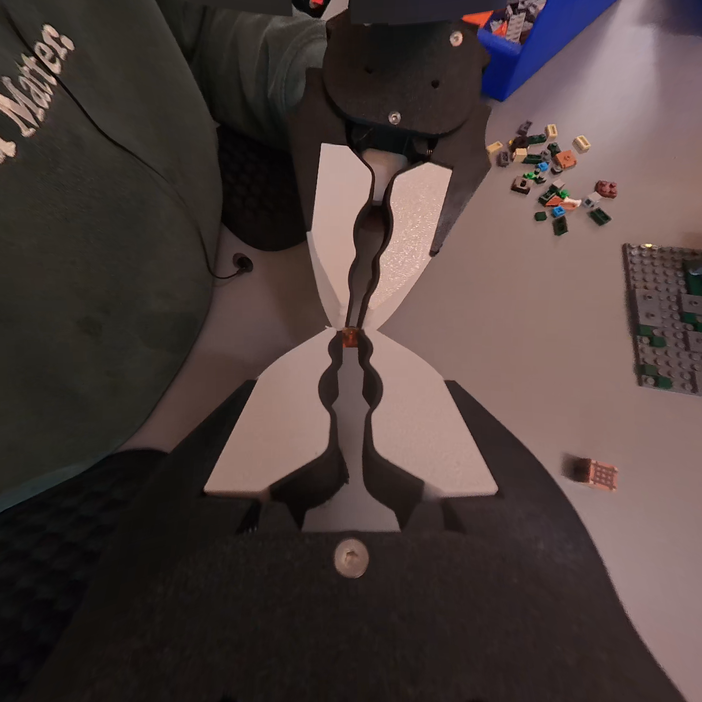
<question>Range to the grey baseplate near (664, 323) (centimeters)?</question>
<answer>About 22.7 cm.</answer>
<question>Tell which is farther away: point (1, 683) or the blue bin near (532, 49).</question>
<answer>The blue bin near (532, 49) is more distant.</answer>
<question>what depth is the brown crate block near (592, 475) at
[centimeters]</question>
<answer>Somewhere near 18.7 cm.</answer>
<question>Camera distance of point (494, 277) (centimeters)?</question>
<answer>It's about 25.6 cm away.</answer>
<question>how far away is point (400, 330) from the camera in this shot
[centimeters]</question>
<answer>Maybe 24.6 cm.</answer>
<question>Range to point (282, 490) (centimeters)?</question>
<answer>Roughly 6.5 cm.</answer>
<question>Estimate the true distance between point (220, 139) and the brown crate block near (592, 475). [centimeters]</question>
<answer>roughly 43.0 cm</answer>
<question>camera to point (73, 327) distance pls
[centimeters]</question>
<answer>I'd estimate 16.9 cm.</answer>
